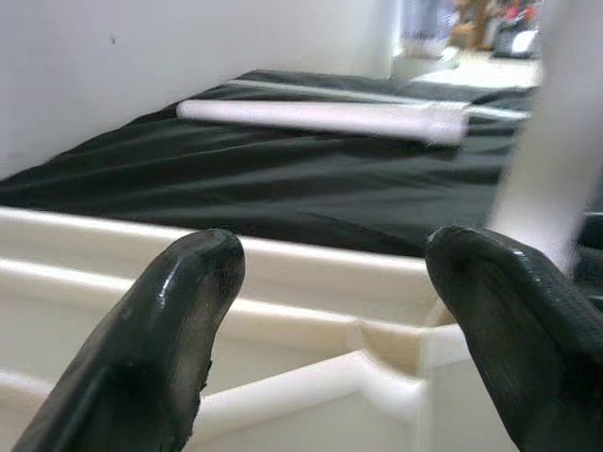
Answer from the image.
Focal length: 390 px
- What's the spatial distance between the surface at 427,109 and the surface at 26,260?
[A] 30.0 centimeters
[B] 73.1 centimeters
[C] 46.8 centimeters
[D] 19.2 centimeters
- [C]
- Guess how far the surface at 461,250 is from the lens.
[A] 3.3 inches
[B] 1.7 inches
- [A]
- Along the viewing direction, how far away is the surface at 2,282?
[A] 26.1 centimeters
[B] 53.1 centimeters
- [A]
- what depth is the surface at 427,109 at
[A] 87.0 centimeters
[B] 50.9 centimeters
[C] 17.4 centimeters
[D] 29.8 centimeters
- [B]
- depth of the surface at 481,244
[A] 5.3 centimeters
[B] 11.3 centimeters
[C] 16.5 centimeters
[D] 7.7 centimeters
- [D]
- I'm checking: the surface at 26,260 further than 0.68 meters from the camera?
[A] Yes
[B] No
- [B]
